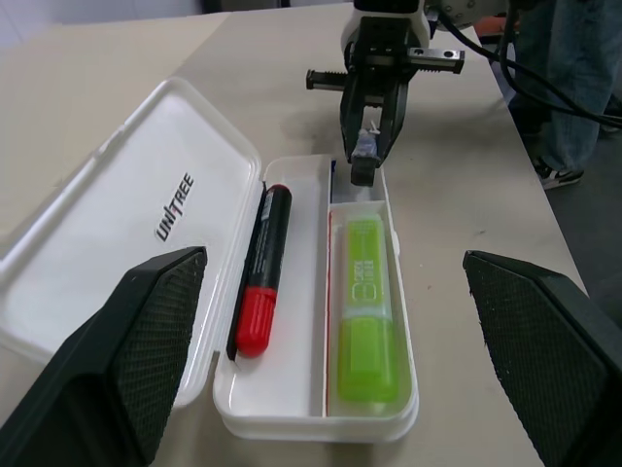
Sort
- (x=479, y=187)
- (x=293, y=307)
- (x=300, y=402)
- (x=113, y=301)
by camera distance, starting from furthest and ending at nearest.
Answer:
(x=479, y=187), (x=293, y=307), (x=300, y=402), (x=113, y=301)

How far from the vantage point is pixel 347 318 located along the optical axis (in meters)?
0.18

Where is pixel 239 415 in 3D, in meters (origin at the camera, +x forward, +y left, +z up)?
(0.154, 0.028, -0.073)

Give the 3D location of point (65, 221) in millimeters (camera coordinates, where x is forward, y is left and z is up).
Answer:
(152, 98, 5)

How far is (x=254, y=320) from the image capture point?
0.18 metres

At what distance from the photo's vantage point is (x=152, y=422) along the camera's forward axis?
6.9 centimetres

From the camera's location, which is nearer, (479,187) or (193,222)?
(193,222)

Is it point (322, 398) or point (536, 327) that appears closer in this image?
point (536, 327)

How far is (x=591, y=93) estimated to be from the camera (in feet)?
3.34

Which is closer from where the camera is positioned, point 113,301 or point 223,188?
point 113,301

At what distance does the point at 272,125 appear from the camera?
0.37 metres

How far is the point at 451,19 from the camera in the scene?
1.053 ft

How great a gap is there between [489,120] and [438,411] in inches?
10.43

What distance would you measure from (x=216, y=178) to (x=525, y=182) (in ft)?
0.70

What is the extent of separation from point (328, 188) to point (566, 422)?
0.22 metres

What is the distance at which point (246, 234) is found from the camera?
0.23 metres

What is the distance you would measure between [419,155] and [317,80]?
9.8 centimetres

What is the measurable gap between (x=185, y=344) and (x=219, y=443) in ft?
0.35

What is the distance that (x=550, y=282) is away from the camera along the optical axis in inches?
2.88

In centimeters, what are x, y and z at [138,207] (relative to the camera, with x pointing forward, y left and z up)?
(18.5, 8.3, 1.3)

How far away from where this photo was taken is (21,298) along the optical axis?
0.421ft

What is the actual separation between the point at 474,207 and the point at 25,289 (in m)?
0.24

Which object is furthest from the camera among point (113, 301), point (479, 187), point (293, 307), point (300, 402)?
point (479, 187)
